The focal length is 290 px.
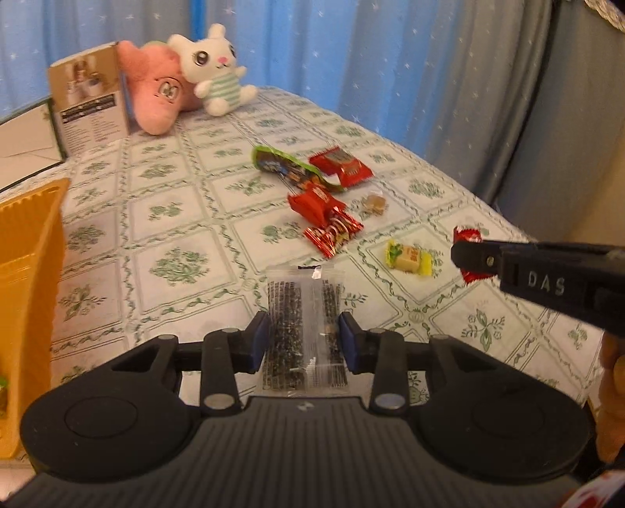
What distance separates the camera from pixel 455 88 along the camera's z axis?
85.9 centimetres

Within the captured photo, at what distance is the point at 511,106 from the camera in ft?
2.754

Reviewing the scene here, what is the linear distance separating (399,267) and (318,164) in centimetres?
17.1

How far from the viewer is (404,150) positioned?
436 mm

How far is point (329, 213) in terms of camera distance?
0.276m

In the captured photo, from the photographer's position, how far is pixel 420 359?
0.088 m

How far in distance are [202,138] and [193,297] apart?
0.991 feet

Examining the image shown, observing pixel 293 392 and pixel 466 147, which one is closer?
pixel 293 392

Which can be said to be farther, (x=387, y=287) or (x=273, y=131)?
(x=273, y=131)

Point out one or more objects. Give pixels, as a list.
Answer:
- clear packet [304, 332]

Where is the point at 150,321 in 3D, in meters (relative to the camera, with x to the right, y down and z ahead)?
(-0.118, 0.057, 0.197)

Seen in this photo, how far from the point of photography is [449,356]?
0.076 meters

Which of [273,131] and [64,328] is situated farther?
[273,131]

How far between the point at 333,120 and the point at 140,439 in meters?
0.530

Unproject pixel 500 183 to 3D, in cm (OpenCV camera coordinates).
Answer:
(87.0, -28.2, 106.3)

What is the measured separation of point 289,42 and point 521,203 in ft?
3.422

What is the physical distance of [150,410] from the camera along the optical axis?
0.170ft

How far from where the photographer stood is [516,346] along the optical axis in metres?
0.192
